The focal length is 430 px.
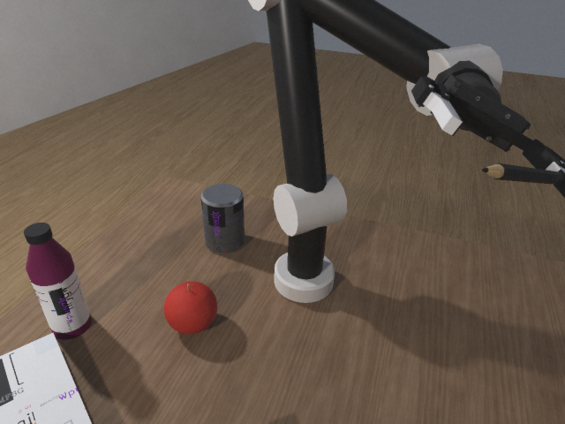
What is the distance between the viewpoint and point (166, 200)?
92.7 cm

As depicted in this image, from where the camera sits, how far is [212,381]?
0.574 metres

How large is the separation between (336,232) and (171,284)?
0.330m

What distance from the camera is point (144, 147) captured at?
2.734m

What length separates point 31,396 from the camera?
52.6 centimetres

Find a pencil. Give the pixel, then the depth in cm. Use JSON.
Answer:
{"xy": [523, 174], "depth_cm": 29.0}

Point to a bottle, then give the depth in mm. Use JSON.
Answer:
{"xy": [56, 283], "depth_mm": 566}

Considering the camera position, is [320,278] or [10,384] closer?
[10,384]

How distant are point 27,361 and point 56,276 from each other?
119mm

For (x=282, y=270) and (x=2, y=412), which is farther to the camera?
(x=282, y=270)

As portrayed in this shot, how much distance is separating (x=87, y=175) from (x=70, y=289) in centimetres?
203.5

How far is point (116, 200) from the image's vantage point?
2.221 meters

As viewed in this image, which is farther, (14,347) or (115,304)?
(115,304)

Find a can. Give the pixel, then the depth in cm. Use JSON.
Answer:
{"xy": [223, 218], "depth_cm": 73.9}

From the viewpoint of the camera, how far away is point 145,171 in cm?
247.7

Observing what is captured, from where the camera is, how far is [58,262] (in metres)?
0.560

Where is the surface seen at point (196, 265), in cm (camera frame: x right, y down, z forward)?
(-15.2, 9.4, 76.1)

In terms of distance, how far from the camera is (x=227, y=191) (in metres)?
0.759

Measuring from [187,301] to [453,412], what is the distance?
0.376m

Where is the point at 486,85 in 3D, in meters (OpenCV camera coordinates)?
(0.203, -0.126, 0.427)
